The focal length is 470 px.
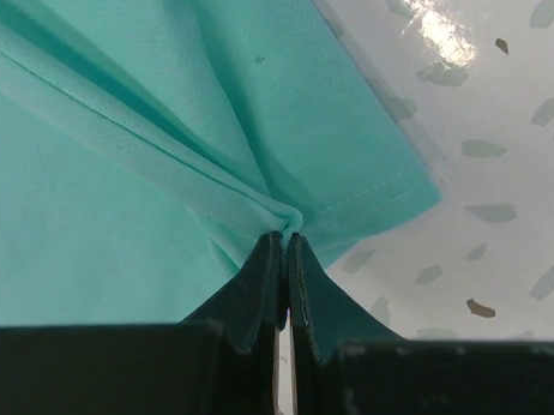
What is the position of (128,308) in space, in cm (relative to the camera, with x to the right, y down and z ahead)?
(-6.5, 4.4, 20.9)

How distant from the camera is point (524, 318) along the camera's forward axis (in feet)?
0.633

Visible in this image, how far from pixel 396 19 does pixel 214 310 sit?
4.09 inches

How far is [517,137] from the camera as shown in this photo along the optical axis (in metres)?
0.155

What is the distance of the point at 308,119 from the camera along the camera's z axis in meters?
0.156

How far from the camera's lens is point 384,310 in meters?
0.196

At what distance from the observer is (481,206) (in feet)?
0.556

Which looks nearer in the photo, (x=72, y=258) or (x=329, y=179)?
(x=329, y=179)

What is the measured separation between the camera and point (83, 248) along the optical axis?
0.195 metres

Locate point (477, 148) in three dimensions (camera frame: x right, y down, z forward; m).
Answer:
(0.069, -0.020, 0.158)

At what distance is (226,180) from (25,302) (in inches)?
4.67

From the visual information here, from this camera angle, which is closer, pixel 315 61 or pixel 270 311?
pixel 270 311

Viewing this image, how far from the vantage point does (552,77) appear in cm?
14.5

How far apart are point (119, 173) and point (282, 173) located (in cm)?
6.0

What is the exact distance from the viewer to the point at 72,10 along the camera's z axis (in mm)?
146

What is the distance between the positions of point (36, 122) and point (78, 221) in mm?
41

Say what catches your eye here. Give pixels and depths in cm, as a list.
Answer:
- shirt (136, 134): 16.2 cm
